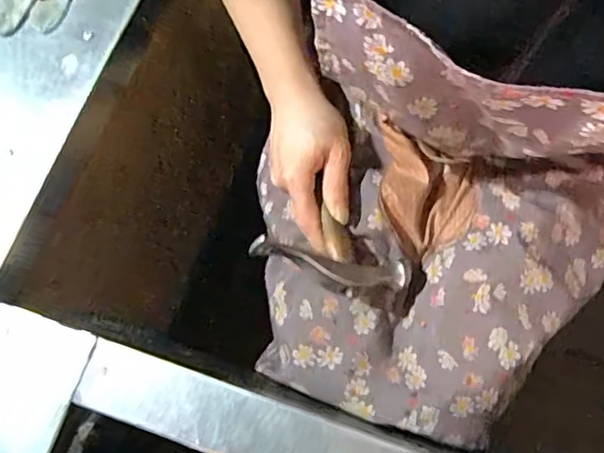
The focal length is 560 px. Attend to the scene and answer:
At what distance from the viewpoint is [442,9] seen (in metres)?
0.27

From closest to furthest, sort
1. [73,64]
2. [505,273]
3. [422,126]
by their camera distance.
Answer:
[422,126]
[505,273]
[73,64]

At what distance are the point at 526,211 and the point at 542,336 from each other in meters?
0.11

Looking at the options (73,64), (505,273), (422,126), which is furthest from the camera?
(73,64)

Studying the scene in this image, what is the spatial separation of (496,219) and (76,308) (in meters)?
0.38

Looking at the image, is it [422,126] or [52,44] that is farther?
[52,44]

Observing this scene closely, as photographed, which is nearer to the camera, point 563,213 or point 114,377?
point 114,377

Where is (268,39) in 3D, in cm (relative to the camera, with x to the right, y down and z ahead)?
(-2.6, -15.4, 45.9)

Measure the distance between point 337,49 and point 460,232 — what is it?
21.9cm

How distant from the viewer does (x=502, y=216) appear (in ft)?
1.57

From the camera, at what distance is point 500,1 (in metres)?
0.24

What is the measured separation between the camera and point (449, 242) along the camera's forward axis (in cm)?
49.3

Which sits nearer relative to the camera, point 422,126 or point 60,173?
point 422,126

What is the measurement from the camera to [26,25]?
52.5cm

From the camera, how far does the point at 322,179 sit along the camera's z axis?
1.538 feet

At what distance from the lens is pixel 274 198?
1.764 feet

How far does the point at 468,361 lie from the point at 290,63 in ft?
0.93

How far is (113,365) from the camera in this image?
1.384ft

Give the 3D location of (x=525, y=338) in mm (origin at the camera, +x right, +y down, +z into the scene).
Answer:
(188, 94, 457)

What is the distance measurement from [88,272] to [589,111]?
1.437 feet

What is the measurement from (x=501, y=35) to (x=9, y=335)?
0.40 meters

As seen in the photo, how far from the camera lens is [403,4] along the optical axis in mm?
280

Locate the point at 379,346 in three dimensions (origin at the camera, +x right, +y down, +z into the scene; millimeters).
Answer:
(67, 102, 479)
